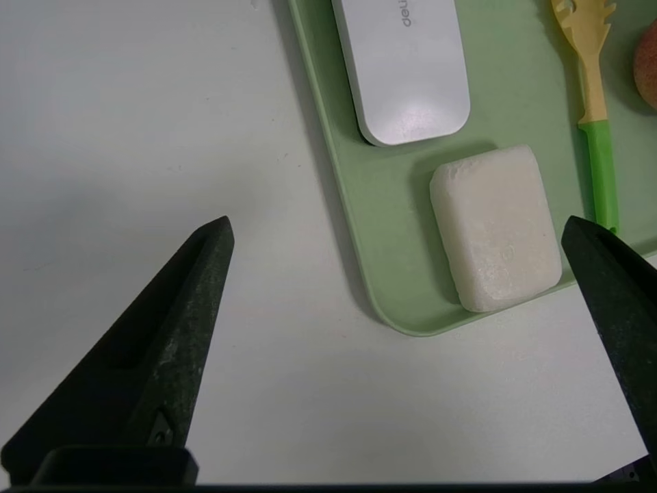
distance between the spot at pixel (315,120) and the spot at pixel (372,151) (millimetres): 36
viewer distance to the spot at pixel (411,361) (millimetres): 261
depth reading for the spot at pixel (315,120) (millimetres): 246
measured distance the spot at pixel (240,270) to the spot at pixel (411,361) (millimetres): 113
Distance (the spot at pixel (217,29), the spot at pixel (394,468)) (millimetres): 266
the spot at pixel (217,29) z-depth (millimetres): 235
